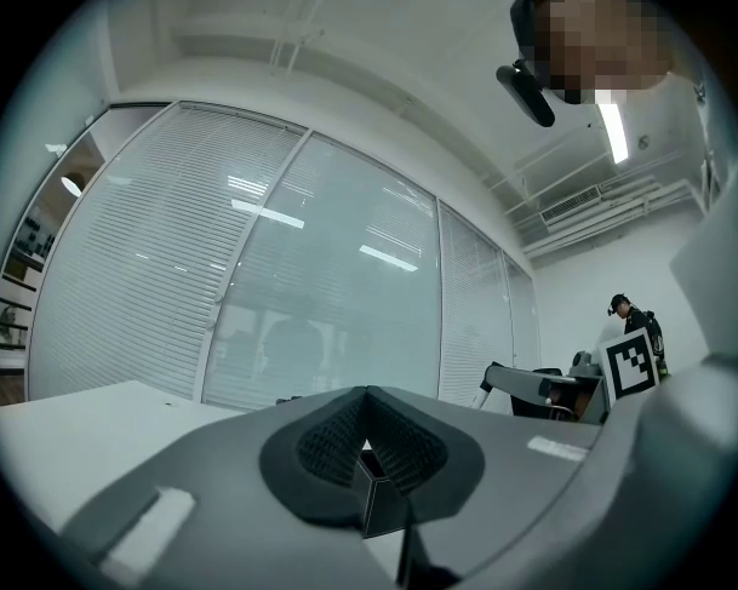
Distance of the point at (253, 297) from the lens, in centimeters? 61.8 cm
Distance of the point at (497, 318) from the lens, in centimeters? 140.5 cm
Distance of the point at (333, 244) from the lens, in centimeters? 82.7 cm
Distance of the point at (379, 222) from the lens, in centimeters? 99.5 cm
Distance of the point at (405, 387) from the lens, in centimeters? 82.5 cm
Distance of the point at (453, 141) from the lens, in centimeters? 172.4 cm
